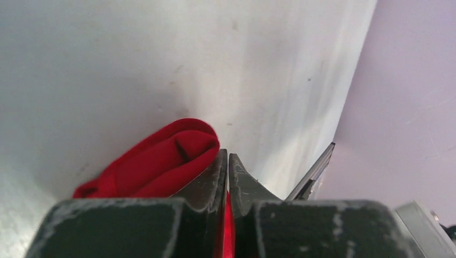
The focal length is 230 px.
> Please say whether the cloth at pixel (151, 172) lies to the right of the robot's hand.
no
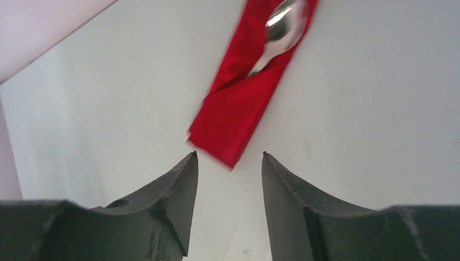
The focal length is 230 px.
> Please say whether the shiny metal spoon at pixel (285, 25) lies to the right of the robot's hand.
yes
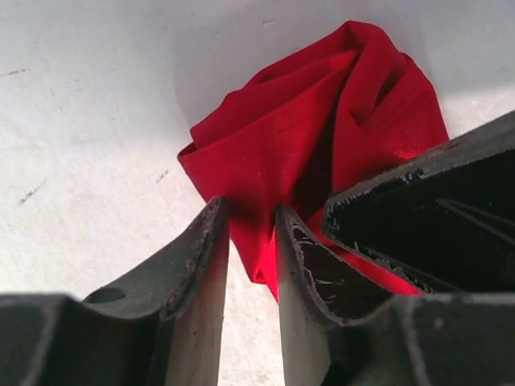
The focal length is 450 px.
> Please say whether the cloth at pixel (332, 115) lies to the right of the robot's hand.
yes
